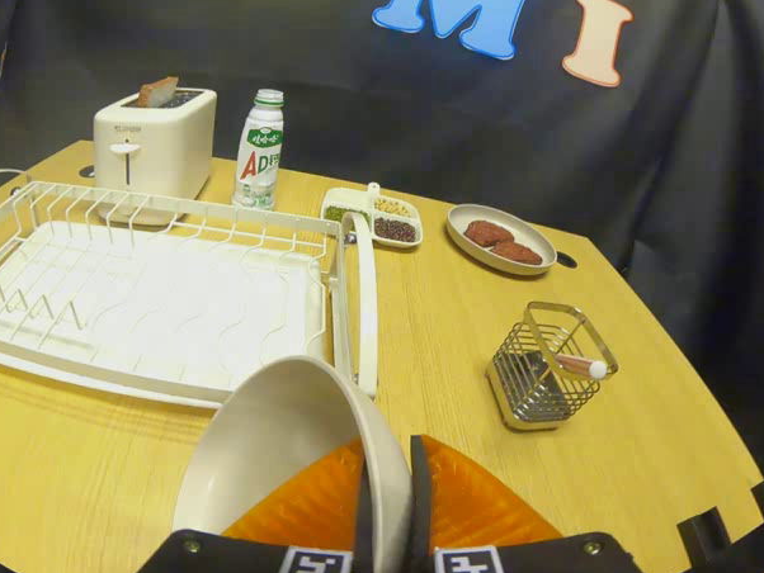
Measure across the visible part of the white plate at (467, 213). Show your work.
Actual span ≈ 21.2 cm
Edges: (446, 217), (554, 263)
Span in the image = sqrt((554 - 446)^2 + (263 - 217)^2) = 117 px
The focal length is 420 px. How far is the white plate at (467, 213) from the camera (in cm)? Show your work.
Distance = focal length * actual span / span in the image = 420 * 21.2 / 117 = 76.1 cm
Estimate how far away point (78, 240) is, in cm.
36.4
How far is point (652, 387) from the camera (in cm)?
43.9
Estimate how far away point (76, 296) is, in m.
0.309
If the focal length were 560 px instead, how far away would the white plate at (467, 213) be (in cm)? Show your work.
Distance = focal length * actual span / span in the image = 560 * 21.2 / 117 = 101.5 cm
